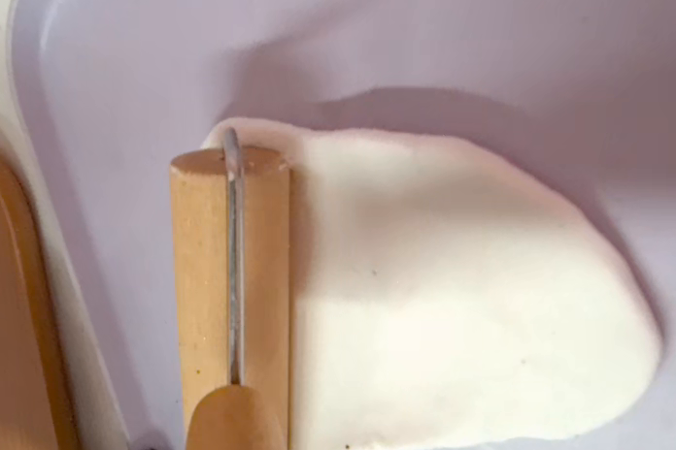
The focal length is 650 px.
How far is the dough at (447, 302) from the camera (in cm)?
15.2
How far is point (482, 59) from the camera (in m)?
0.138
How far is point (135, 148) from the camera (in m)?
0.221
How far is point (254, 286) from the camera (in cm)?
16.2
